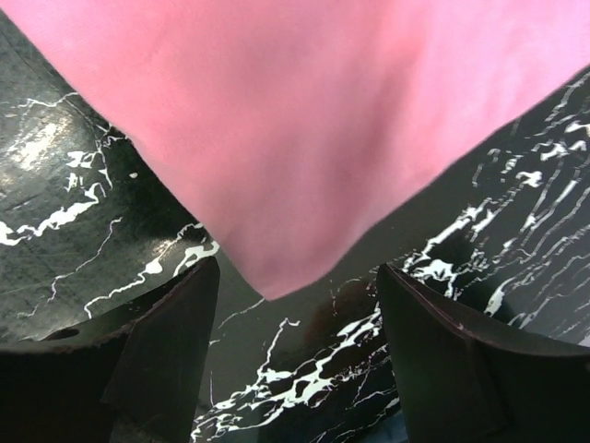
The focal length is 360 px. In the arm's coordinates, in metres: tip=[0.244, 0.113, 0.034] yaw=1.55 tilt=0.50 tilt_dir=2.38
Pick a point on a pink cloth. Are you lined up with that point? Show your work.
Pink cloth: at (291, 119)
Going straight down, the gripper lands at: (274, 239)
Offset right in the image: about 0.001 m
Offset up in the image: about 0.061 m
Image right, in the arm's axes = (cos(yaw), sin(yaw)) = (cos(1.55), sin(1.55)) = (0.021, 1.000)
Image up, in the arm's axes = (-sin(yaw), cos(yaw)) = (-1.000, 0.021)
Move = offset right * image right + offset up * image up = 0.001 * (0.021, 1.000) + 0.061 * (-1.000, 0.021) = (-0.061, 0.002) m
Target = tip + move = (0.244, 0.113) + (-0.061, 0.002) = (0.183, 0.115) m
Length of the move = sqrt((-0.061)^2 + 0.002^2) = 0.061 m
Lined up (within 0.02 m)? 0.061 >= 0.02, so no
